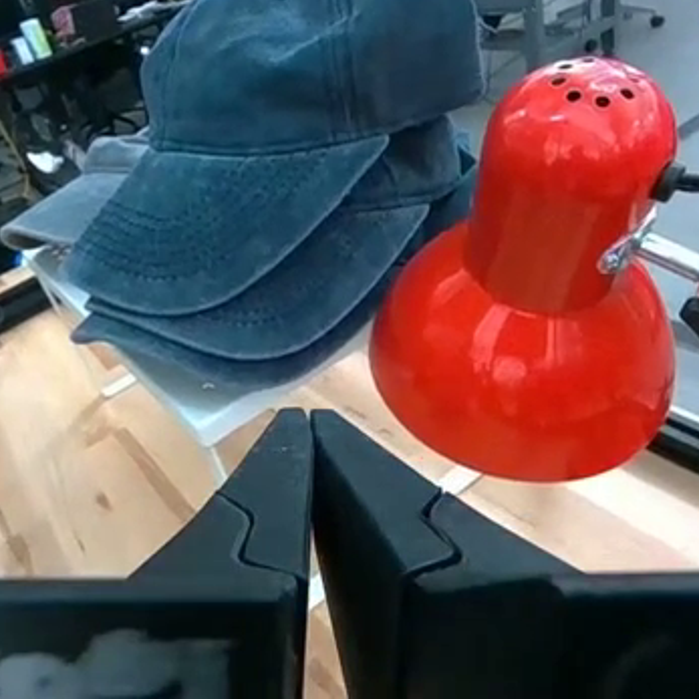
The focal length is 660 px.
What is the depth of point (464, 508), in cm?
7.1
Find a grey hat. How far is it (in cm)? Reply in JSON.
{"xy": [49, 226], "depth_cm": 40.5}
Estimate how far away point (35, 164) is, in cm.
410.3
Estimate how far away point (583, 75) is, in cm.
20.7
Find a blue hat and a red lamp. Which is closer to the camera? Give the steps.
Blue hat: at (224, 373), depth ~ 27.2 cm
Red lamp: at (524, 339), depth ~ 23.7 cm
Comparison: 23.7 < 27.2
Answer: red lamp
